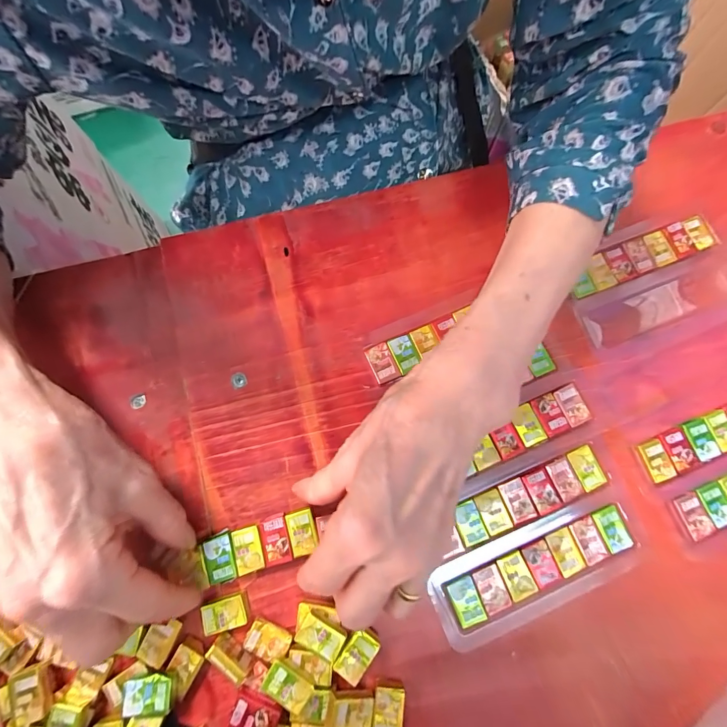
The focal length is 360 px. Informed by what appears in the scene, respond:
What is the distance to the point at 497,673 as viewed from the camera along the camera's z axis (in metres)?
0.218

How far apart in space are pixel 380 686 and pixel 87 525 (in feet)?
0.595

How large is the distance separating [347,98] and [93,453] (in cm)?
25.9

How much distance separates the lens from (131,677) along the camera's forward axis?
0.669 feet

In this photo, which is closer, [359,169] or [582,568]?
[582,568]

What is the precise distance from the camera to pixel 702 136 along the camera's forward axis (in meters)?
0.303

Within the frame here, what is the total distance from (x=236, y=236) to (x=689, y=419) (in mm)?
343

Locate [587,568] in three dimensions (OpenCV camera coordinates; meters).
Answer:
(0.137, 0.126, 0.223)

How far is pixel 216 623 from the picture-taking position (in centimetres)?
21.2

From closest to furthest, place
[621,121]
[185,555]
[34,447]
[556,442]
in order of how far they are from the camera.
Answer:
[34,447] → [621,121] → [185,555] → [556,442]

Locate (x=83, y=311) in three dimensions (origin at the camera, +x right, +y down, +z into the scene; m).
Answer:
(-0.197, -0.037, 0.257)

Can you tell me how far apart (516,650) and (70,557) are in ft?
0.792

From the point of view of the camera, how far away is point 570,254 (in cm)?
18.6

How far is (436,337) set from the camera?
24.9 centimetres

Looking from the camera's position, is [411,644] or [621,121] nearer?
[621,121]

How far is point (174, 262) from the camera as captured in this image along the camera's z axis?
265 millimetres

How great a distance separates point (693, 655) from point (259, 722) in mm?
259

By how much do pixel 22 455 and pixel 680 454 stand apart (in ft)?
1.177

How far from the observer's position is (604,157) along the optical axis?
0.183 meters

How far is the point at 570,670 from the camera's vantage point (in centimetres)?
21.8

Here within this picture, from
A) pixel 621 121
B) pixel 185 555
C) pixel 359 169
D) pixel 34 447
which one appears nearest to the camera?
pixel 34 447

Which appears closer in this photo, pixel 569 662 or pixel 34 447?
pixel 34 447

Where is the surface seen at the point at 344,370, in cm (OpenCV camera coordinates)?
(-1.3, 0.5, 25.1)
